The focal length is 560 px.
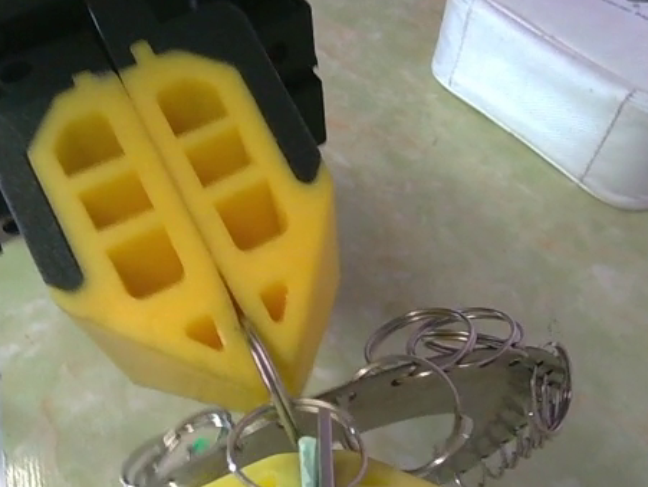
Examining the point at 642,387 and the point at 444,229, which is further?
the point at 444,229

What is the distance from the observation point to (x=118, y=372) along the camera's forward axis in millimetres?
324

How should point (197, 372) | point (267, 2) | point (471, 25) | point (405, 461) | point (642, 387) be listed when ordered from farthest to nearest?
point (471, 25)
point (642, 387)
point (405, 461)
point (267, 2)
point (197, 372)

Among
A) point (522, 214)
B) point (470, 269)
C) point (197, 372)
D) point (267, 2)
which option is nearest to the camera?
point (197, 372)

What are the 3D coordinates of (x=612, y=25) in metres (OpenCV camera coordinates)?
(0.225, -0.170, 0.446)

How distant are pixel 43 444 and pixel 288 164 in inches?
10.76

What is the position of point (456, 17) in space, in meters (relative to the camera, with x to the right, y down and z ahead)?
(0.115, -0.196, 0.495)

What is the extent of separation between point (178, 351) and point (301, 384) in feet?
0.07

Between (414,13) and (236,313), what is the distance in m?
0.62

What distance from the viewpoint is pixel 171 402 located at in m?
0.31

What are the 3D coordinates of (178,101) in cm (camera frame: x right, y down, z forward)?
(-2.6, -2.6, 10.1)

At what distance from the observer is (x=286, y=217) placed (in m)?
0.10

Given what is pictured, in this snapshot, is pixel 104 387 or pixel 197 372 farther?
pixel 104 387

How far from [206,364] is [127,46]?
59mm

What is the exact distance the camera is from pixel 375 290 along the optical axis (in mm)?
377

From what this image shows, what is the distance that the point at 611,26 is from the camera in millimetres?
444

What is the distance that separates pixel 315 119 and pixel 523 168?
1.155 ft

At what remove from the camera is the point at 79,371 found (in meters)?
0.32

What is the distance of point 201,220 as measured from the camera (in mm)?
92

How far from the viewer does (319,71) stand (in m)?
0.55

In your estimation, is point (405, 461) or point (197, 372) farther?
point (405, 461)

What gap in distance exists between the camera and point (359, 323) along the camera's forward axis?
358mm

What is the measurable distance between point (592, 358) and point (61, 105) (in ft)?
1.14
